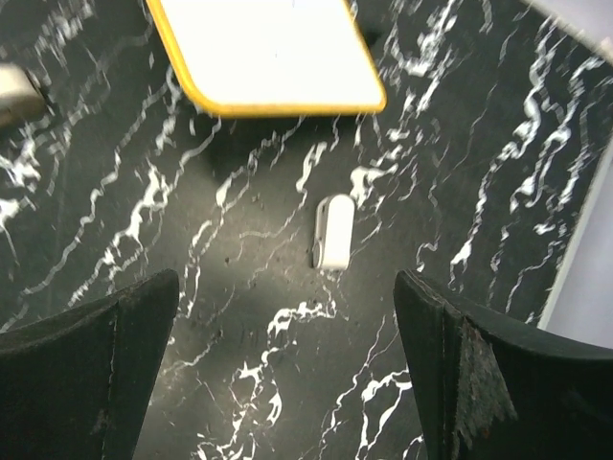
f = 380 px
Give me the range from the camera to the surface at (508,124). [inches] 15.8 in
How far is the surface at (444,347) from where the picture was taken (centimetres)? 10.1 cm
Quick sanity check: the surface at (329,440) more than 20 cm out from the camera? yes
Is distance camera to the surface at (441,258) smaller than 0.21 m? no
